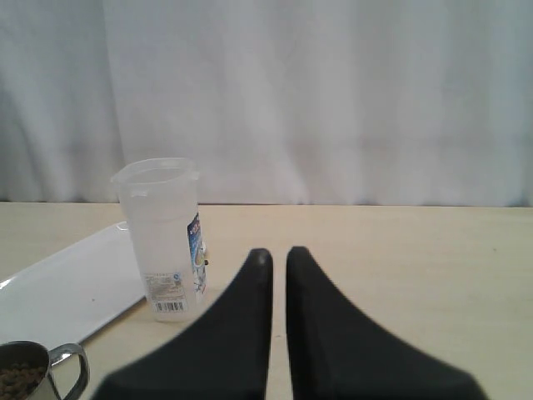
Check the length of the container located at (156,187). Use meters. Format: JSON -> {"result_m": 0.176}
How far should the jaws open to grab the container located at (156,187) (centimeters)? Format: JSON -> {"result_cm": 6.8}
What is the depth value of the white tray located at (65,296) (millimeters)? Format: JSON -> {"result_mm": 512}
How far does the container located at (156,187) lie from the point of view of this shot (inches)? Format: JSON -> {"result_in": 14.9}
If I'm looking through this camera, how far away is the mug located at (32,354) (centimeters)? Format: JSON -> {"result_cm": 32.7}
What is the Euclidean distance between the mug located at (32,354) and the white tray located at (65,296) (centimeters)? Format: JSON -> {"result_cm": 19.5}
